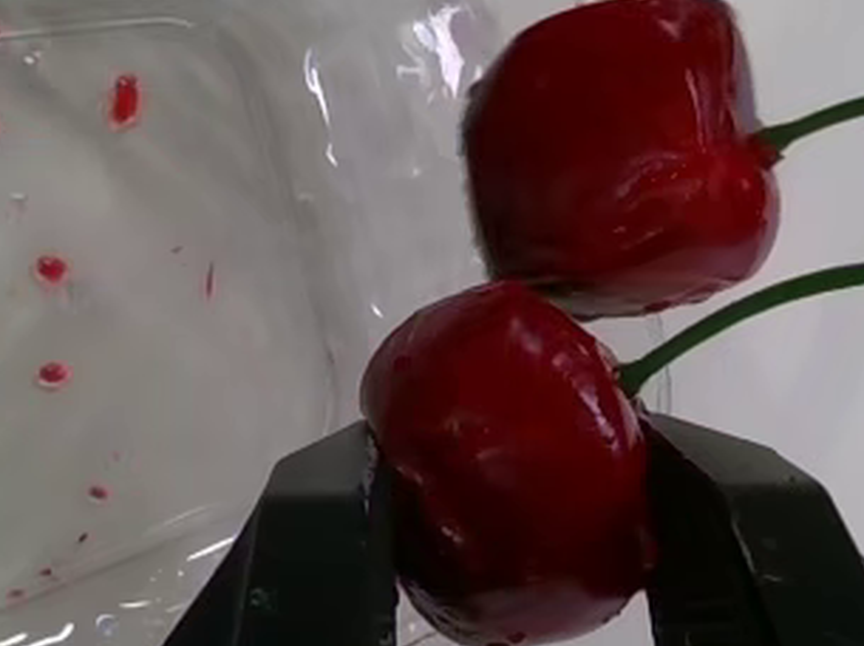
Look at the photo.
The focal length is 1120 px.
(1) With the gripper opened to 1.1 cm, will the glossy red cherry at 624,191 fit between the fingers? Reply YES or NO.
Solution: NO
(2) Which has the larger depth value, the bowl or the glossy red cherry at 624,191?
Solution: the bowl
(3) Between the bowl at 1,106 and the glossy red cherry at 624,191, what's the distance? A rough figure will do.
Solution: 14 cm
